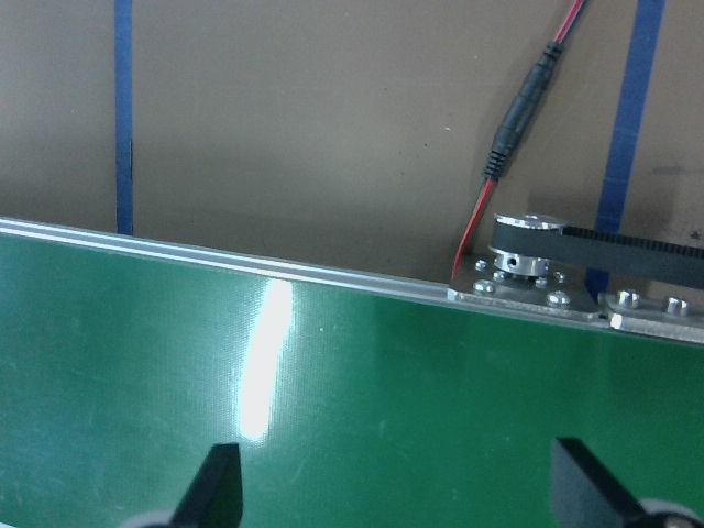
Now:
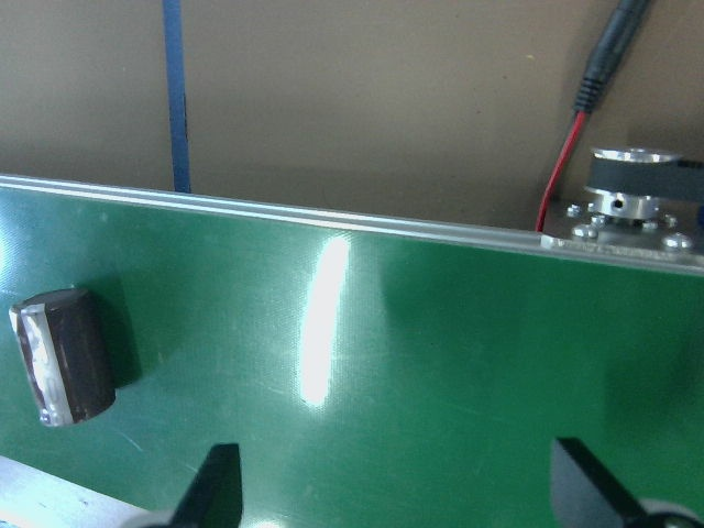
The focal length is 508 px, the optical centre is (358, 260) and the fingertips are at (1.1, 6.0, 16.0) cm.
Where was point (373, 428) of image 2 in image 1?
[317, 454]
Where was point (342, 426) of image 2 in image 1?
[288, 451]
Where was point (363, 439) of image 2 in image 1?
[307, 466]
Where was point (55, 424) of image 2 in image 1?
out of view
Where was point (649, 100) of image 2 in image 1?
[546, 172]
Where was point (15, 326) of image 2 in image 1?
out of view
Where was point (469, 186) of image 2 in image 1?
[395, 238]
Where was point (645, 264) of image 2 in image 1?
[530, 316]
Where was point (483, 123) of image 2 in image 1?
[407, 183]
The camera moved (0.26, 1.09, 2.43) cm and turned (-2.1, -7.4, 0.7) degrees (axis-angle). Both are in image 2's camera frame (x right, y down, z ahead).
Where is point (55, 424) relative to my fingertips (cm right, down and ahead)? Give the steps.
Same point in image 1: out of view, so can't triangulate
Estimated depth ≈ 21.4 cm
Right of the camera = (x - centre x) × depth / focal length = (55 - 358) × 21.4 / 508 = -12.8 cm
Down from the camera = (y - centre y) × depth / focal length = (424 - 260) × 21.4 / 508 = 6.9 cm
From the fingertips = (right, down, depth) - fingertips = (-12.8, 6.9, 21.4) - (1.1, 6.0, 16.0) = (-13.9, 0.9, 5.4) cm
Would the fingertips close on that exact spot? no
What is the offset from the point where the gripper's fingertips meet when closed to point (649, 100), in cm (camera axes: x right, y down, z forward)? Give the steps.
Same point in image 1: (546, 172)
Lens distortion: small
Corrected for the turn = (546, 172) rotated by (2.1, 7.4, -0.7) degrees = (625, 144)
Disparity in y = 144 - 100 = 44 px
Pixels from centre = 144 - 260 = -116 px
Depth = (focal length × move down - pixels from centre × move ahead) / disparity = (508 × 1.09 - (-116) × 2.43) / 44 = (553.72 - (-281.88)) / 44 = 835.6 / 44 = 19.0 cm
Right of the camera = (x - centre x) × depth / focal length = (649 - 358) × 19.0 / 508 = 10.9 cm
Down from the camera = (y - centre y) × depth / focal length = (100 - 260) × 19.0 / 508 = -6.0 cm
From the fingertips = (right, down, depth) - fingertips = (10.9, -6.0, 19.0) - (1.1, 6.0, 16.0) = (9.8, -12.0, 3.0) cm
Would the fingertips close on that exact spot? no
